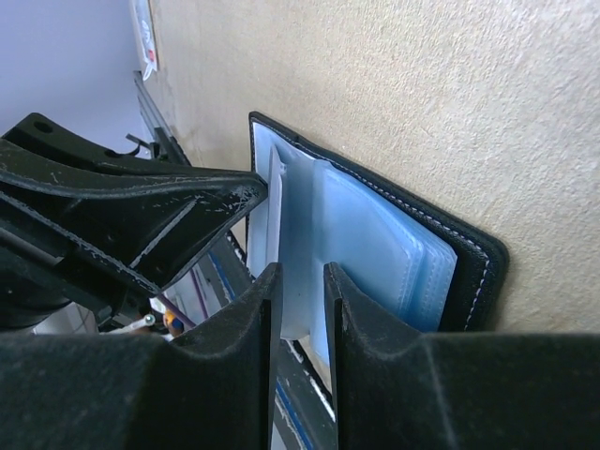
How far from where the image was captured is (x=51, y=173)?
157 millimetres

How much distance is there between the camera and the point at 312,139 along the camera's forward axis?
0.506 feet

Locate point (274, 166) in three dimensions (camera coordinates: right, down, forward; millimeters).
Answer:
(-14, -28, 164)

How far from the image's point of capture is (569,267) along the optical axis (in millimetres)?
74

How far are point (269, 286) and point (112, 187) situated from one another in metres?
0.099

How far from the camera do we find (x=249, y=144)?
222 mm

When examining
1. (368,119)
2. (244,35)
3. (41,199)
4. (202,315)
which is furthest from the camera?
(202,315)

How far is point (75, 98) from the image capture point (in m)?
0.609

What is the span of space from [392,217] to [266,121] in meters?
0.103

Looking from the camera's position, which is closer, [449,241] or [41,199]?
[449,241]

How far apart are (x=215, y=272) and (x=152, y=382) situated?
1.179ft

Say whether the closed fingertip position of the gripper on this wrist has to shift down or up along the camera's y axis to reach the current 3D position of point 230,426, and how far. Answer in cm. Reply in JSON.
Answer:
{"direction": "down", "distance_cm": 1.8}

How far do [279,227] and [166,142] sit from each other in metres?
0.377

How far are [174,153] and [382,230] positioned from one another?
0.393 meters

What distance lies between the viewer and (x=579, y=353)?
0.033 metres

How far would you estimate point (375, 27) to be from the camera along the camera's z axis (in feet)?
0.348

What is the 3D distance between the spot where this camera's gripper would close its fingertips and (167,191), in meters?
0.079

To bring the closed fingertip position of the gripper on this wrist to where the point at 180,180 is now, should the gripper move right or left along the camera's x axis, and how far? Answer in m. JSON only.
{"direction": "left", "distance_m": 0.059}

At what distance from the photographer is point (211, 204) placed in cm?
18.6

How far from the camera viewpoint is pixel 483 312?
0.303 feet

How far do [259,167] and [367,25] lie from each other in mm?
100

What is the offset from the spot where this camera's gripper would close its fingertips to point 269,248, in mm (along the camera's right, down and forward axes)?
(-16, -7, 25)

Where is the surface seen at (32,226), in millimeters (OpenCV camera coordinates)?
(-119, -2, 158)

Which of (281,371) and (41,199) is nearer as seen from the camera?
(41,199)

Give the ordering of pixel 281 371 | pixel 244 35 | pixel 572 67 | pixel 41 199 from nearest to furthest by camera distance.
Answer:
pixel 572 67
pixel 41 199
pixel 244 35
pixel 281 371

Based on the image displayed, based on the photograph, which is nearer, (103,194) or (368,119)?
(368,119)

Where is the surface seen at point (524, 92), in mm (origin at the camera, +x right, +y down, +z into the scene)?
(44, -28, 74)
